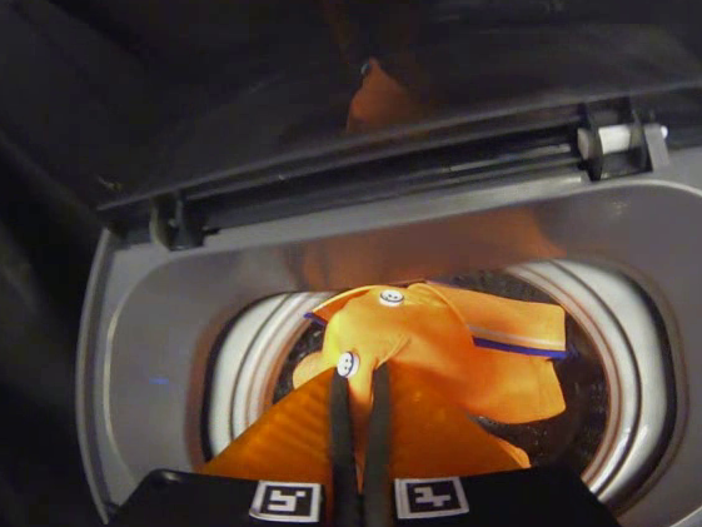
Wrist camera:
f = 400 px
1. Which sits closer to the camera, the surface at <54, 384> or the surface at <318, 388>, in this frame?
The surface at <318, 388> is in front.
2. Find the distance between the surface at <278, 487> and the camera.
Estimated at 73mm.
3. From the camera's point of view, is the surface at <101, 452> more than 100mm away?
yes
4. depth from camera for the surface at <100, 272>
I'd say 250mm.
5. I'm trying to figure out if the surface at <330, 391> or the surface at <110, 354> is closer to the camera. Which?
Should be the surface at <330, 391>.
